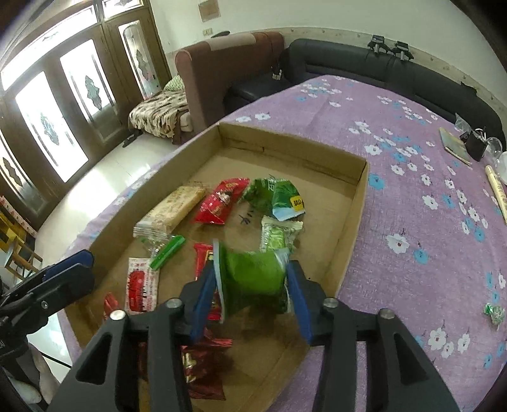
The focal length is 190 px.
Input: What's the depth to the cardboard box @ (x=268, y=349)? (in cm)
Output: Maybe 12 centimetres.
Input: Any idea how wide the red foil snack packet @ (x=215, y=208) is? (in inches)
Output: Best guess: 1 inch.
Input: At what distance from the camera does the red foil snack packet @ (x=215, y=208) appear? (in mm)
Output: 175 millimetres.
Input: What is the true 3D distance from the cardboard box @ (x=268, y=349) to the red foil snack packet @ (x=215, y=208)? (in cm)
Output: ~13 centimetres
